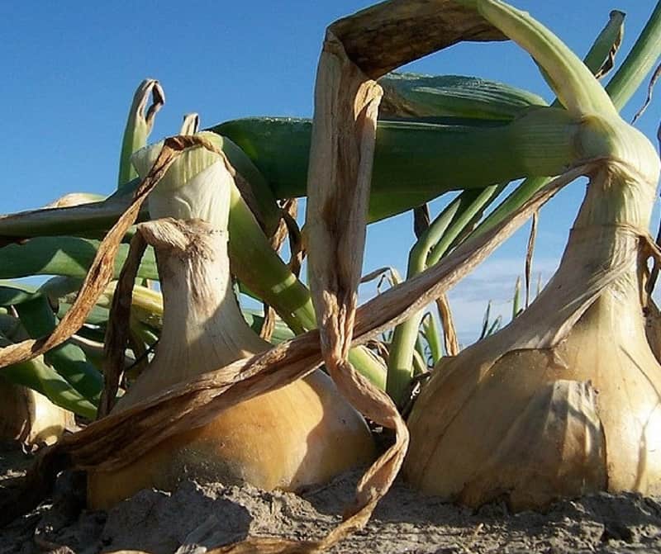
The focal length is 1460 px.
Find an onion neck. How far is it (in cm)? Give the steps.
Position in the image: (193, 308)
Opposite edges: (190, 377), (197, 220)
Size in pixels = sqrt((197 - 190)^2 + (377 - 220)^2) = 157 px
Physical size: about 5.9 cm
Distance = focal length * physical size / size in pixels = 1460 * 5.9 / 157 = 54.9 cm
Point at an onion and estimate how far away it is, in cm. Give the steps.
Position in the image: (212, 343)
Opposite edges: (158, 147), (262, 486)
Size in pixels = sqrt((262 - 158)^2 + (486 - 147)^2) = 355 px
Physical size: about 13.0 cm
Distance = focal length * physical size / size in pixels = 1460 * 13.0 / 355 = 53.5 cm
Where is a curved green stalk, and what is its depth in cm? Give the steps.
Position in the image: (139, 126)
Opposite edges: (119, 187), (154, 79)
Size in pixels = sqrt((154 - 119)^2 + (187 - 79)^2) = 114 px
Physical size: about 6.2 cm
Distance = focal length * physical size / size in pixels = 1460 * 6.2 / 114 = 79.4 cm
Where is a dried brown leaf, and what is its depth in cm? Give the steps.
Position in the image: (530, 254)
Opposite edges: (525, 306), (535, 211)
Size in pixels = sqrt((535 - 525)^2 + (306 - 211)^2) = 96 px
Physical size: about 4.3 cm
Distance = focal length * physical size / size in pixels = 1460 * 4.3 / 96 = 65.4 cm
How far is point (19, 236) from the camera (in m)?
0.631
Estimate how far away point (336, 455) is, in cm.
52.5
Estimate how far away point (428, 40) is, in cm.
57.1
